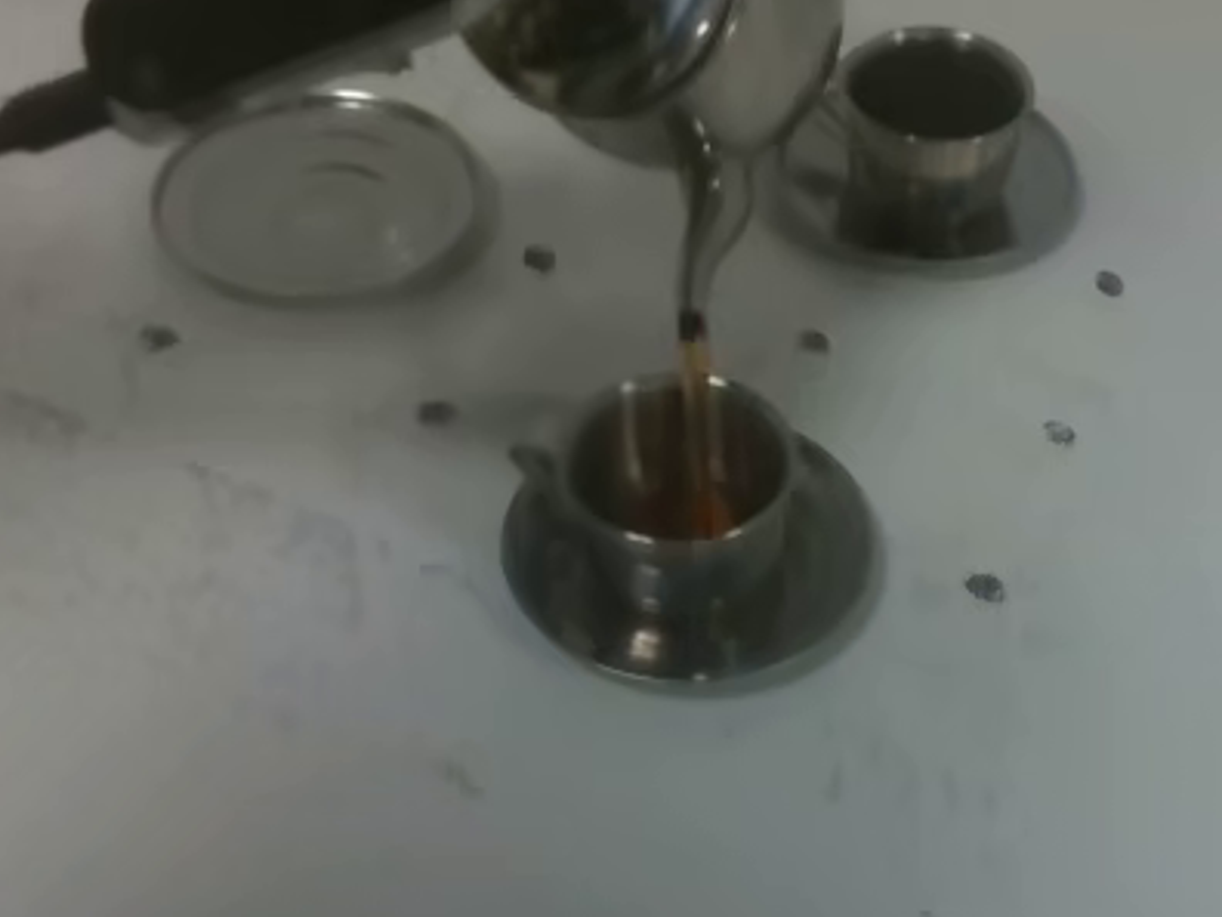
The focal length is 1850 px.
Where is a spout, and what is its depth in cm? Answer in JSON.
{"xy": [702, 205], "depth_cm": 40.6}
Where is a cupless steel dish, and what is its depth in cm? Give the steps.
Position in the image: (322, 199)
Edges: (152, 197), (492, 197)
Apparent span = 492 - 152 = 340 px
Physical span ~ 9.9 cm
Distance = focal length * physical span / apparent span = 1850 * 9.9 / 340 = 53.9 cm
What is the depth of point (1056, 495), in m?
0.506
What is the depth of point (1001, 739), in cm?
45.0
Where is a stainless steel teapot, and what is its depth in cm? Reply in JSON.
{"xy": [658, 7], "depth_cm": 36.1}
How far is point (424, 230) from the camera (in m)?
0.557
